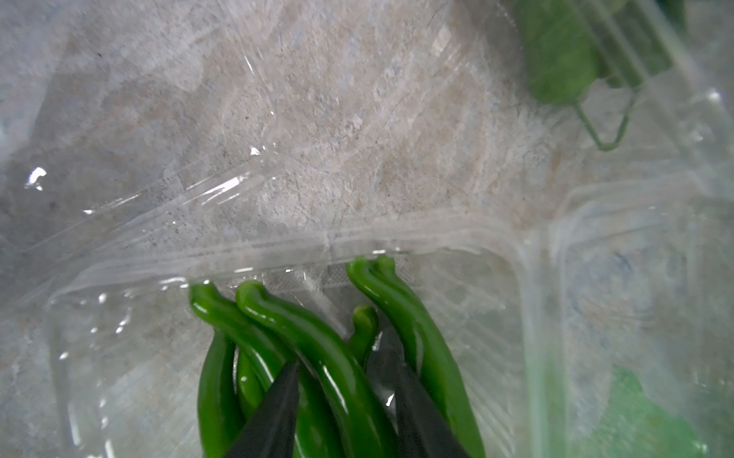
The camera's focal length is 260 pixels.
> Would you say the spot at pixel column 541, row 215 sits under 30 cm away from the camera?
yes
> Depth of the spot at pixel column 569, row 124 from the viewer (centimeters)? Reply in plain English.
The scene depth at the spot at pixel column 569, row 124 is 12.1 cm.
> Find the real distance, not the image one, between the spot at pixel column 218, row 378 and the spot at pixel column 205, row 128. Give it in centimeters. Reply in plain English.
distance from the spot at pixel column 218, row 378 to the spot at pixel column 205, row 128 is roughly 10.2 cm
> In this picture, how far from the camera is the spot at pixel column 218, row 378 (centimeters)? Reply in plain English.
The distance from the camera to the spot at pixel column 218, row 378 is 10.3 cm.
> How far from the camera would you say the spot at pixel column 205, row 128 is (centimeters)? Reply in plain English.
From the viewpoint of this photo, the spot at pixel column 205, row 128 is 12.1 cm away.
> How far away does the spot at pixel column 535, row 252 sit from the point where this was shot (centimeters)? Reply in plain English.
Along the camera's viewing axis, the spot at pixel column 535, row 252 is 12.6 cm out.
